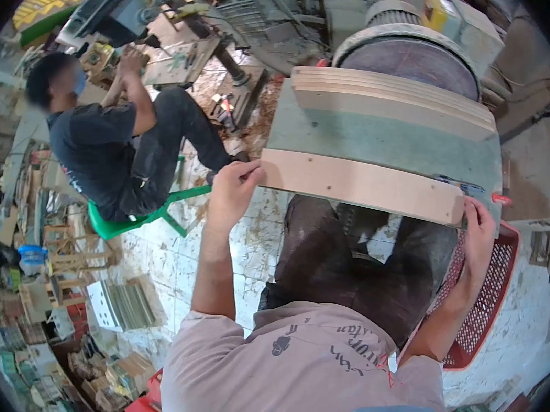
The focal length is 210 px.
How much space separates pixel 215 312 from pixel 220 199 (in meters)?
0.20

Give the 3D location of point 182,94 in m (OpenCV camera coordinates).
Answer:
(-0.310, -0.378, 0.592)

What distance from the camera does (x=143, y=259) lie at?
1228mm

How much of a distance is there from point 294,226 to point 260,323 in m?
0.26

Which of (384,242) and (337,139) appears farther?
(384,242)

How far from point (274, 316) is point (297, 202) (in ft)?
1.09

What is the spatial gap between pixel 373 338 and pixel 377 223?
0.65m

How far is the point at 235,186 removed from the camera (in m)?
0.31

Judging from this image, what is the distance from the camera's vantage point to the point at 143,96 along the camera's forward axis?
1.750 feet

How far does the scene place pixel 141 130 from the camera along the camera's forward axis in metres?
0.52

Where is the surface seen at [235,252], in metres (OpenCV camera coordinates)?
(-0.200, 0.233, 1.036)

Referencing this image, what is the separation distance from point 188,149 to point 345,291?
1152 mm

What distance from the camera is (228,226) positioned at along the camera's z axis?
0.30m

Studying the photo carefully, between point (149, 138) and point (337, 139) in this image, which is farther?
point (149, 138)

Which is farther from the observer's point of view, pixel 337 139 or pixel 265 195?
pixel 265 195

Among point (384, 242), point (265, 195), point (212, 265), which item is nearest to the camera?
point (212, 265)

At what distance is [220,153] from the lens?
3.038 ft

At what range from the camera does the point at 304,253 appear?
0.48 metres

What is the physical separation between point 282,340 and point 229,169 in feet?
0.85

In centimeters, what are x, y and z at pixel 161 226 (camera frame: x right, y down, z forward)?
(-71.3, 12.3, 119.3)

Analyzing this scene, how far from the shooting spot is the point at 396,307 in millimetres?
369

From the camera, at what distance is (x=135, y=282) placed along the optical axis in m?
1.23

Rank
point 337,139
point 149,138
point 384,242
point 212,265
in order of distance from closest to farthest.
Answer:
point 212,265
point 337,139
point 149,138
point 384,242
